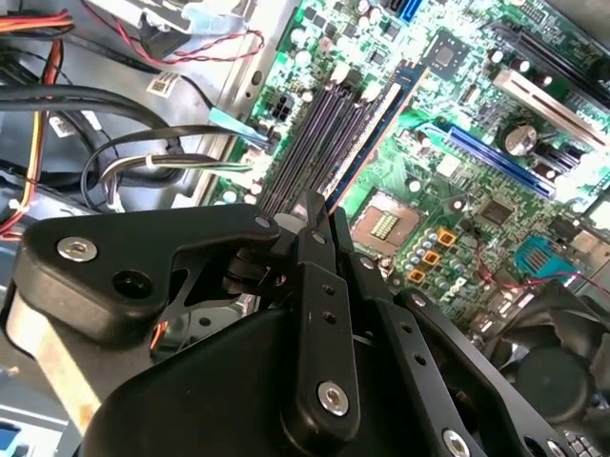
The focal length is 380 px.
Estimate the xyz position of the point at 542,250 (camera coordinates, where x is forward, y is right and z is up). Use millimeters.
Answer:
(270, 173, -17)

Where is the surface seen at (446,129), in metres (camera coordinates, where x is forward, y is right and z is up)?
(0.239, 0.091, 0.062)

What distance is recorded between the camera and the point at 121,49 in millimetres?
219

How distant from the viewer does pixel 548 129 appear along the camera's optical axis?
0.243 meters

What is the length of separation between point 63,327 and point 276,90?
0.189 m

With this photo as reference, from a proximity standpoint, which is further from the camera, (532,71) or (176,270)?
(532,71)

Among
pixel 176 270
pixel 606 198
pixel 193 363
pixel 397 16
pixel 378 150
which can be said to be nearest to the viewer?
pixel 193 363

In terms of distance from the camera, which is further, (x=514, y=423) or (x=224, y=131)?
(x=224, y=131)

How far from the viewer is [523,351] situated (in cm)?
24.3

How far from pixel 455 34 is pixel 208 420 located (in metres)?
0.234

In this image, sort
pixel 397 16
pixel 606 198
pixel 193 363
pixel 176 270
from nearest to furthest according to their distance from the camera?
pixel 193 363, pixel 176 270, pixel 397 16, pixel 606 198

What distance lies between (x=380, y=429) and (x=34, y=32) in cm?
24.5

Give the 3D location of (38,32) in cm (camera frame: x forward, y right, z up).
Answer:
(19.6, -14.0, 10.3)

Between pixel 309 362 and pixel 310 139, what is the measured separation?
7.25 inches

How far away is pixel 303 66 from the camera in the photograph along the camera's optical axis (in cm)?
21.7

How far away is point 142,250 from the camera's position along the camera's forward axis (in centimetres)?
7.6

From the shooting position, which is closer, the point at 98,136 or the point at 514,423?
the point at 514,423

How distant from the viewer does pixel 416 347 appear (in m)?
0.086

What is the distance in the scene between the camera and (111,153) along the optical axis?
9.25 inches

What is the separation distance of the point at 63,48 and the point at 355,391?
24.1 centimetres

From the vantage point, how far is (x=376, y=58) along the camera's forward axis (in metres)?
0.218

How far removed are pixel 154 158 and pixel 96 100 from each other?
4.1cm

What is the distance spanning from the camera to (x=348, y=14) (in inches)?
8.18
